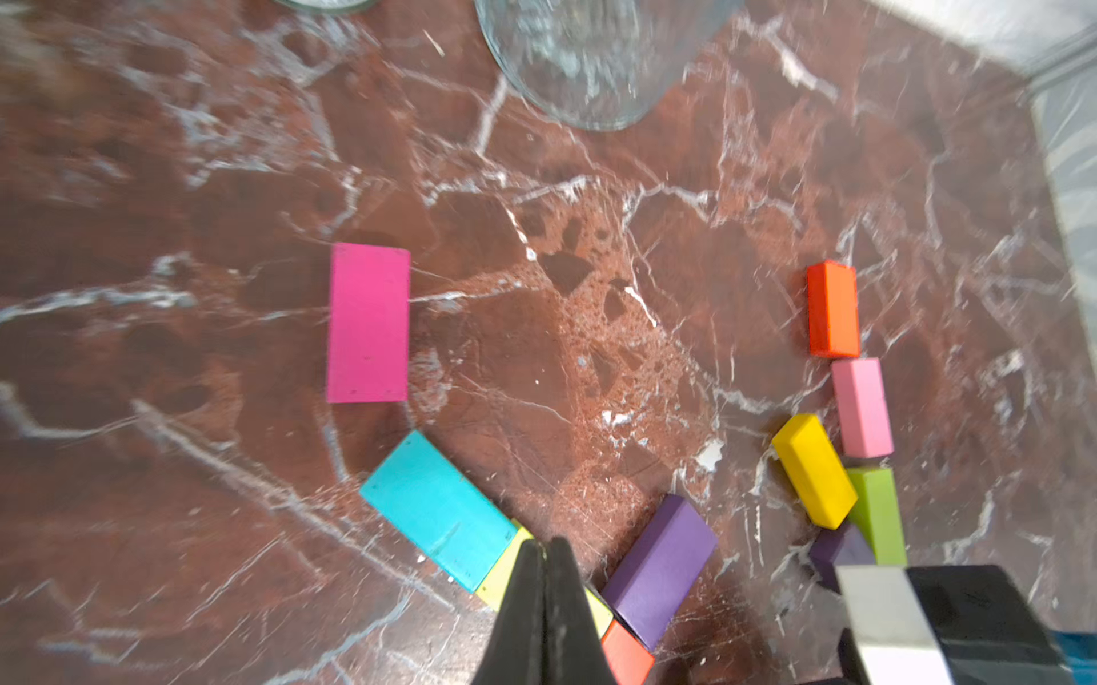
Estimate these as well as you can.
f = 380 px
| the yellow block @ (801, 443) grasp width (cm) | 3.3 |
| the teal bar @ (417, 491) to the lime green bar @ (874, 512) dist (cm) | 28.0 |
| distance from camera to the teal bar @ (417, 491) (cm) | 15.2 |
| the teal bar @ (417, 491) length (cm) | 6.0 |
